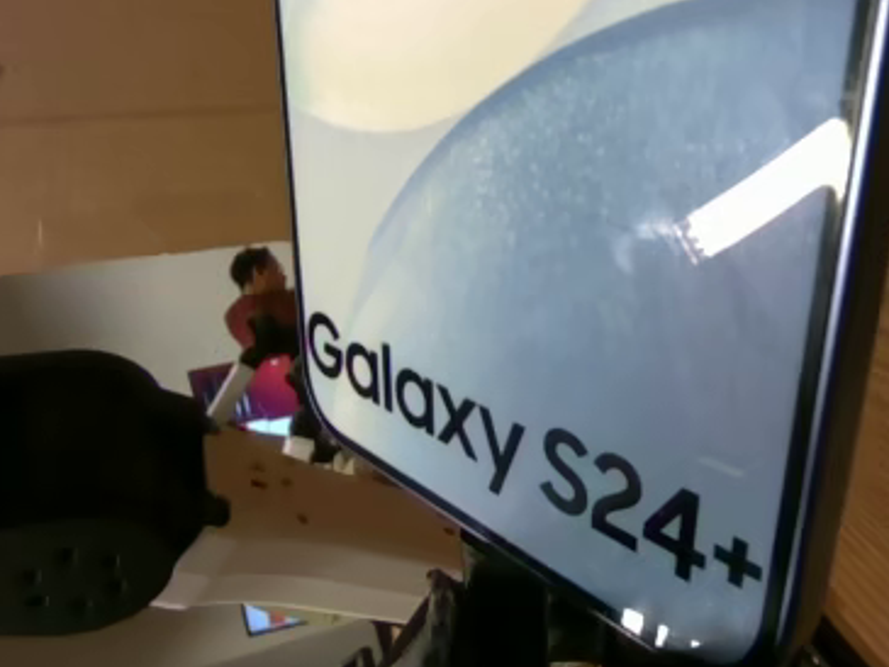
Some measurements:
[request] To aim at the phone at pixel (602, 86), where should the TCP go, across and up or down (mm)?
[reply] right 4 millimetres; up 63 millimetres
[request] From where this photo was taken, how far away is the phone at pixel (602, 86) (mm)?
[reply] approx. 64 millimetres
